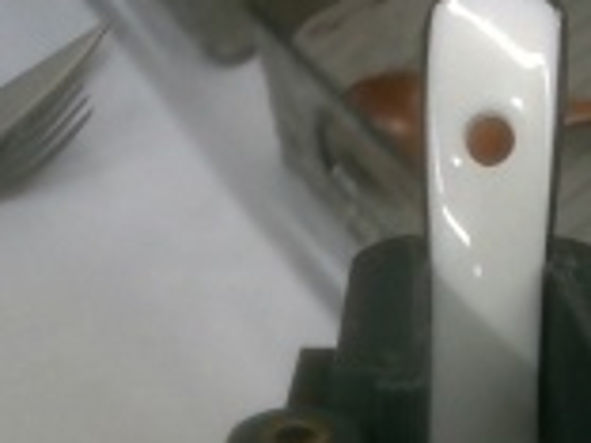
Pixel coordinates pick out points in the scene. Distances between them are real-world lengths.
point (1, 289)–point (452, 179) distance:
21.9 centimeters.
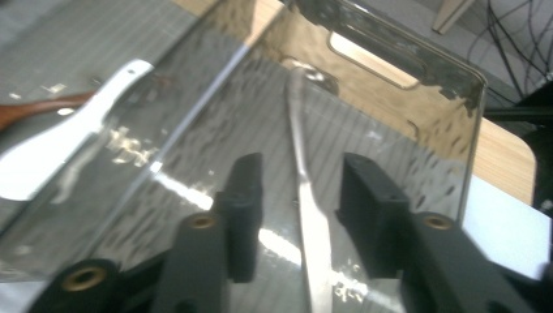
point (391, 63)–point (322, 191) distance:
12.0 centimeters.
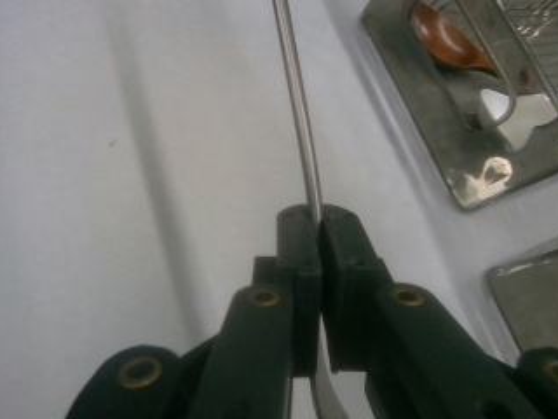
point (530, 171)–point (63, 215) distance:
21.0 centimeters.
